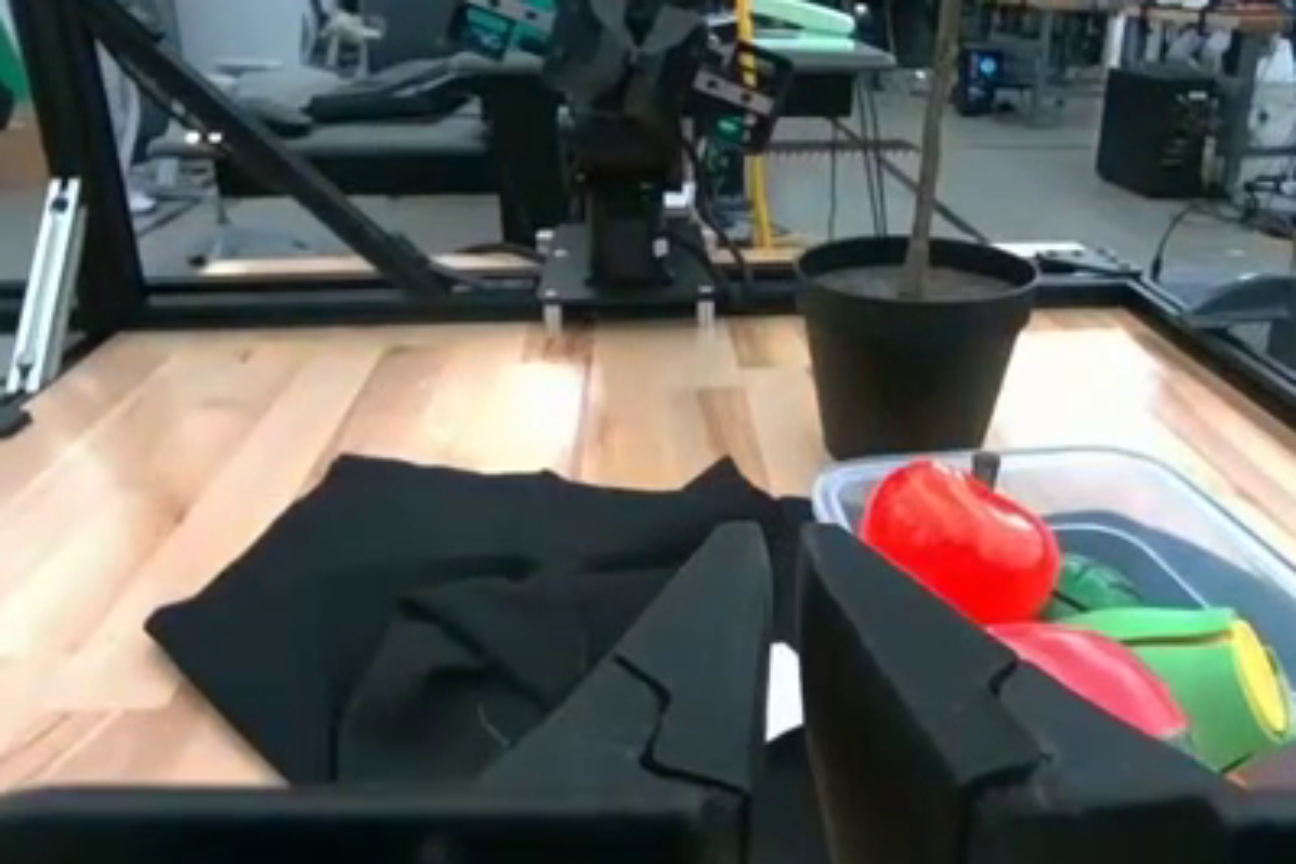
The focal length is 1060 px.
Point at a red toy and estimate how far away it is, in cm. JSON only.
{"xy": [972, 544], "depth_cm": 27.8}
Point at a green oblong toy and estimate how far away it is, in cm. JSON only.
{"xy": [1203, 651], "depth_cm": 26.2}
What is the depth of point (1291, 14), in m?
3.96
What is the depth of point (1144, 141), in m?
4.47
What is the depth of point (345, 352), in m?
0.69
